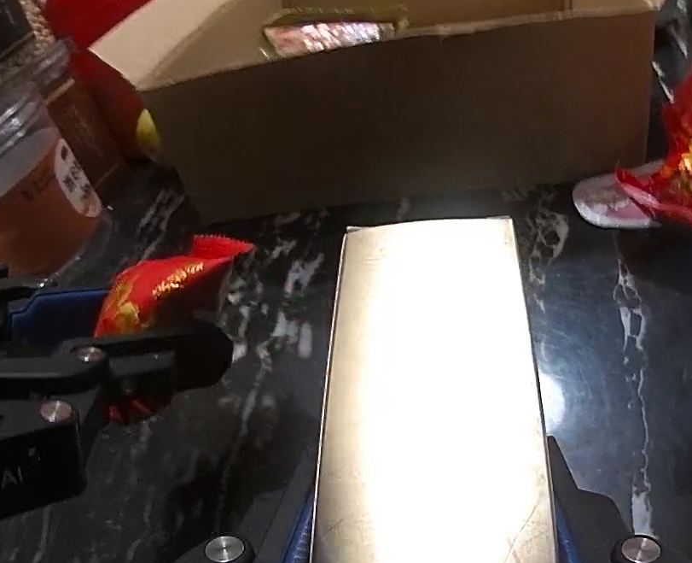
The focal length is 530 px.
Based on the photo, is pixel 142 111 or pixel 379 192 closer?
pixel 379 192

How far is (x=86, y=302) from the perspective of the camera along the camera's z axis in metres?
0.158

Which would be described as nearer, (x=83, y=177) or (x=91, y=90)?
(x=83, y=177)

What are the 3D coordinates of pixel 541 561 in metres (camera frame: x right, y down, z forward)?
(0.033, 0.050, 0.079)

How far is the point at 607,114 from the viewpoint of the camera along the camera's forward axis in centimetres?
19.8

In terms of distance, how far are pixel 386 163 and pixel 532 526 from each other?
183mm

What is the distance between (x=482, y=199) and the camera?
23.7 centimetres

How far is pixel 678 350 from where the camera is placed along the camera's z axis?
0.156 metres

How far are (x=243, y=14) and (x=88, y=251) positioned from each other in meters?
0.190

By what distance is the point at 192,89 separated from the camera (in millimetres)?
220

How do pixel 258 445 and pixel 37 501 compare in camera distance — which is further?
pixel 258 445

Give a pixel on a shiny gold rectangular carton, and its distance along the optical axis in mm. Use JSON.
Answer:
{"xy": [436, 410], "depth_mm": 105}

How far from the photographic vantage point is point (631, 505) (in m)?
0.127

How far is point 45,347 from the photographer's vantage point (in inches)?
5.96

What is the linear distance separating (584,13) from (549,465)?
0.543 feet

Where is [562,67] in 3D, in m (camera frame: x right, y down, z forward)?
(0.083, -0.087, 0.184)

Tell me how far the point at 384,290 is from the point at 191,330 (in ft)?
0.185

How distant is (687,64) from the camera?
0.859 ft
